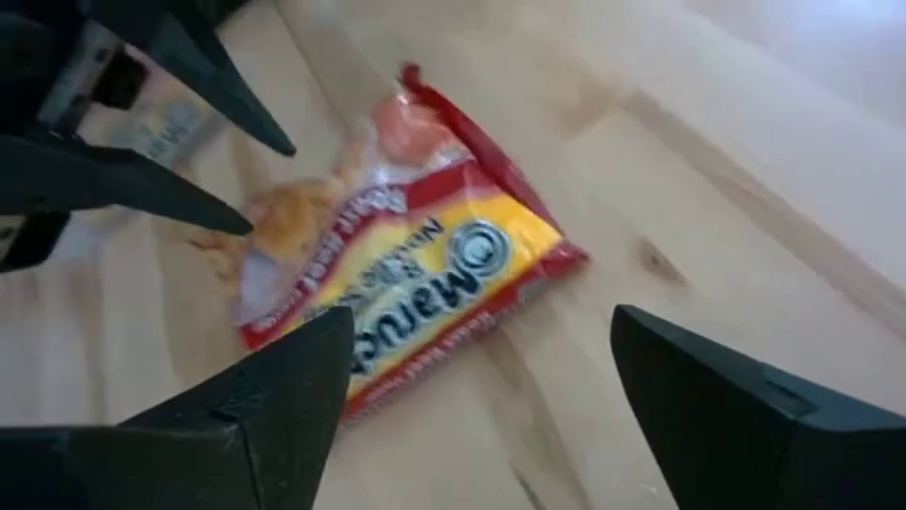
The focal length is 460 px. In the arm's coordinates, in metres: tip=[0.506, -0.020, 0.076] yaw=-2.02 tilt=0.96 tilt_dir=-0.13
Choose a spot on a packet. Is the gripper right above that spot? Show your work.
Packet: pixel (416, 240)
Where the gripper would land: (557, 394)
Gap right in the picture ≈ -0.039 m
Gap up in the picture ≈ 0.053 m
Picture right, in the arm's axes = (cos(yaw), sin(yaw)) = (cos(-2.02), sin(-2.02)) = (-0.434, -0.901)
Picture up, in the arm's axes = (-sin(yaw), cos(yaw)) = (0.901, -0.434)
Move = gap right × picture right + gap up × picture up = -0.039 × (-0.434, -0.901) + 0.053 × (0.901, -0.434) = (0.065, 0.012) m
Target = tip + move = (0.506, -0.020) + (0.065, 0.012) = (0.571, -0.008) m
Length of the move = √(0.065² + 0.012²) = 0.066 m
Lined up (within 0.02 m)? 0.066 ≥ 0.02, so no
